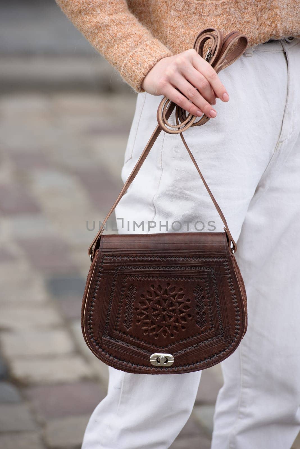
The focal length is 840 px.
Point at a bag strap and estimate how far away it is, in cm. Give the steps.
Pixel: (184, 121)
Edge pixels: (91, 259), (233, 31)
Span in pixels = sqrt((233 - 91)^2 + (259 - 31)^2) = 269 px
Actual span ≈ 35.8 cm
Depth = focal length * actual span / span in pixels = 840 * 35.8 / 269 = 111.8 cm
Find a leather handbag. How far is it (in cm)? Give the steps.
Pixel: (167, 273)
Edge pixels: (149, 372), (213, 28)
Span in pixels = sqrt((213 - 149)^2 + (372 - 28)^2) = 350 px
Actual span ≈ 48.8 cm
Depth = focal length * actual span / span in pixels = 840 * 48.8 / 350 = 117.1 cm
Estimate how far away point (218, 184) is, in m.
1.166
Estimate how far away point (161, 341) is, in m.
1.166
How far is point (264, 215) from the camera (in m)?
1.249
